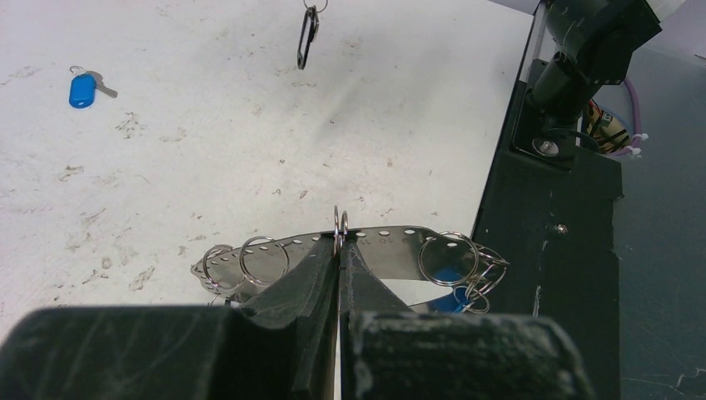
[request] With pixel x increasing to the right, is the image centre's x minus the blue key at (82, 95)'s x-coordinate negative or positive?
[reply] positive
[request] Which half of a non-mirrored copy of this photo contains the blue key at (82, 95), left or right?
[reply] left
[request] Tearing strips off a print of this image starting at its top, which of the black tag at (310, 27) or the blue key at (82, 95) is torn away first?
[reply] the black tag
